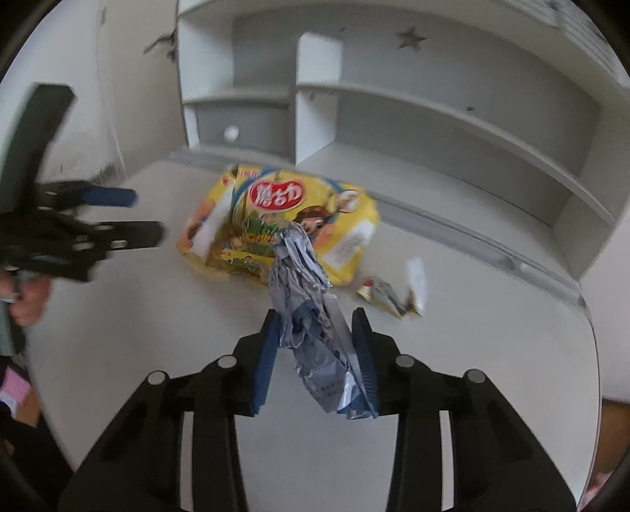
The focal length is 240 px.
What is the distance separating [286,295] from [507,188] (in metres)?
0.435

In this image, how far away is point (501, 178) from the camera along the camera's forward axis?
0.317 m

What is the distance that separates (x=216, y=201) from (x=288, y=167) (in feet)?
0.554

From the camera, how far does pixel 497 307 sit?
0.182 m

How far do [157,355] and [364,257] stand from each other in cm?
19.4

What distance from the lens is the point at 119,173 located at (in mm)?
1004

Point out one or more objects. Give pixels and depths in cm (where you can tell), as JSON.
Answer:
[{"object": "small gold scrap", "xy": [388, 295], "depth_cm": 17.2}, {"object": "crumpled silver-blue wrapper", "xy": [311, 335], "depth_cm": 10.3}, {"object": "big yellow snack bag", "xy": [284, 220]}]

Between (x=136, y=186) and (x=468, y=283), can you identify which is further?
(x=136, y=186)

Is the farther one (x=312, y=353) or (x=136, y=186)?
(x=136, y=186)

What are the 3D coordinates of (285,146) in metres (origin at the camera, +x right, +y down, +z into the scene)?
(-0.049, -0.174, 0.347)

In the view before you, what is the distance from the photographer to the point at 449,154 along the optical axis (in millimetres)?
346

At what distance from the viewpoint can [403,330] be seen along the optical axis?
168mm

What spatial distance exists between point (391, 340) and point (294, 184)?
0.145 m

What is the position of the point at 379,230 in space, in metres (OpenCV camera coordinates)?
(0.066, -0.029, 0.247)

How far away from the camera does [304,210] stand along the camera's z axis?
18.5 centimetres

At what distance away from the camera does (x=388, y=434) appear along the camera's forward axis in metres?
0.115

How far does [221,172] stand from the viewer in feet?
1.070

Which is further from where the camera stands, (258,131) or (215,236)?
(258,131)
